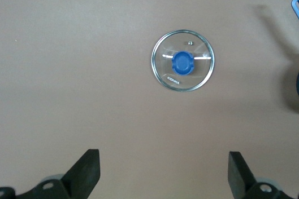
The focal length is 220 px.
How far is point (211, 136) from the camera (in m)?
0.651
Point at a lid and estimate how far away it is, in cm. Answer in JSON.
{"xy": [182, 60], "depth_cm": 55.0}
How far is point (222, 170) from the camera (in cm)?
66.9
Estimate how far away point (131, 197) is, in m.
0.689
